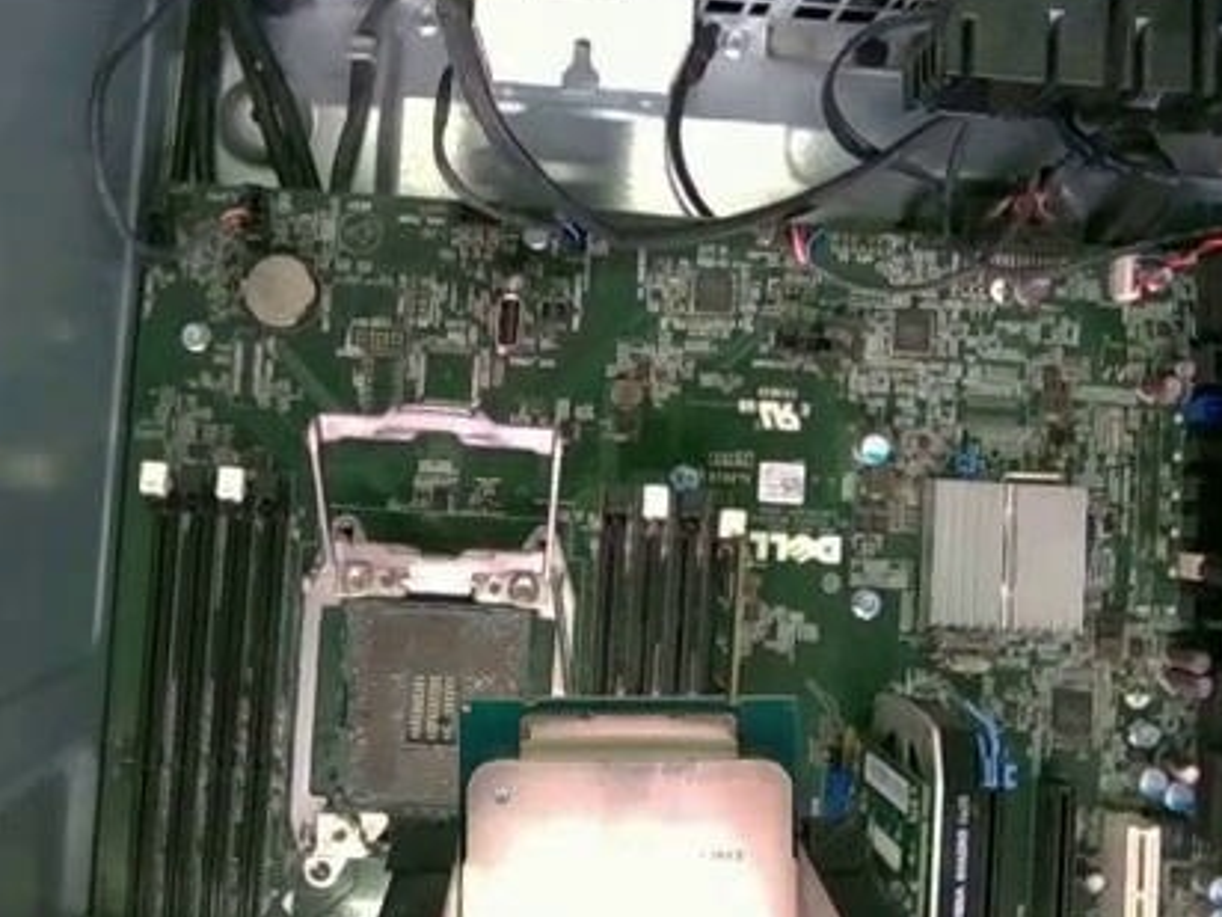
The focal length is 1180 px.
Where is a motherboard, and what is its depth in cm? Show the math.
Pixel: (458, 458)
Edges: (118, 578), (1181, 644)
Size in pixels = √((1181 - 118)² + (644 - 578)²) = 1065 px
Physical size ≈ 30.2 cm
Depth = focal length × physical size / size in pixels = 1180 × 30.2 / 1065 = 33.5 cm
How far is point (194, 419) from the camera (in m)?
0.331
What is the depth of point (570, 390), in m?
0.335
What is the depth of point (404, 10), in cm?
35.2
